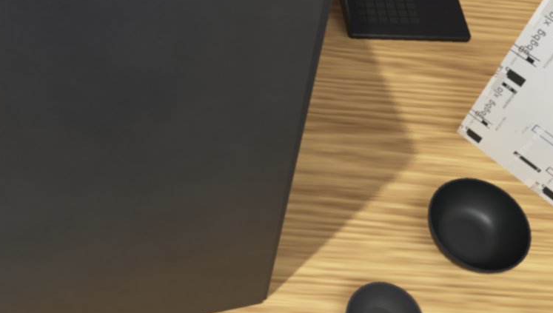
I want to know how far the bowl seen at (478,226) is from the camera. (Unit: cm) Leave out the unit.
70.4
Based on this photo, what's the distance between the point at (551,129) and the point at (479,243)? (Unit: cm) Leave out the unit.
17.7
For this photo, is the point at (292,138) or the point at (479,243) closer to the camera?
point at (292,138)
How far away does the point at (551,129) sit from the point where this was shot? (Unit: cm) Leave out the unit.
66.3
